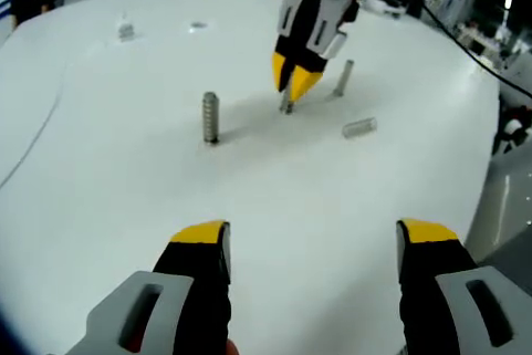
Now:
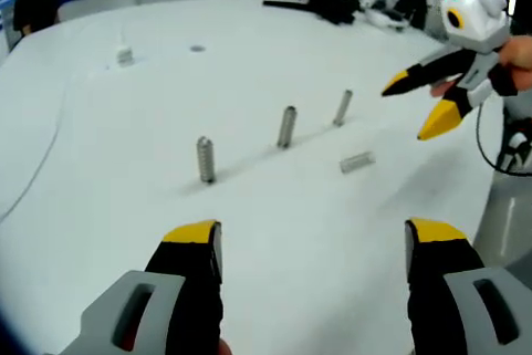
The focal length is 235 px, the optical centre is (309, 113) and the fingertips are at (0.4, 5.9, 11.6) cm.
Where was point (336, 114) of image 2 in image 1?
[338, 84]
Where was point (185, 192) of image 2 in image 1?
[187, 155]
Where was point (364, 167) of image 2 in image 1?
[367, 133]
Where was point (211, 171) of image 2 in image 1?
[216, 131]
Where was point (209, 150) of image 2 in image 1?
[215, 106]
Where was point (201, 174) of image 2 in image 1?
[205, 133]
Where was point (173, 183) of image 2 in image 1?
[175, 145]
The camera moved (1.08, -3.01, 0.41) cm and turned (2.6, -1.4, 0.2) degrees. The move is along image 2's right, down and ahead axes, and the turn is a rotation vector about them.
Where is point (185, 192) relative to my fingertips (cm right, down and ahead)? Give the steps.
Match in image 1: (187, 155)
Lens distortion: too large to triangulate
Estimated depth ≈ 20.2 cm
Right of the camera ≈ -12.4 cm
Down from the camera ≈ 7.9 cm
Offset = (right, down, depth) - fingertips = (-12.4, 7.9, 20.2) - (0.4, 5.9, 11.6) = (-12.8, 2.0, 8.6) cm
Between the fingers? no
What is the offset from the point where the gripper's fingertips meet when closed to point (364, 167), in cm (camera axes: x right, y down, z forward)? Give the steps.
Match in image 1: (367, 133)
Lens distortion: too large to triangulate
Estimated depth ≈ 29.3 cm
Right of the camera ≈ 7.2 cm
Down from the camera ≈ 7.0 cm
Offset = (right, down, depth) - fingertips = (7.2, 7.0, 29.3) - (0.4, 5.9, 11.6) = (6.8, 1.1, 17.7) cm
Between the fingers? no
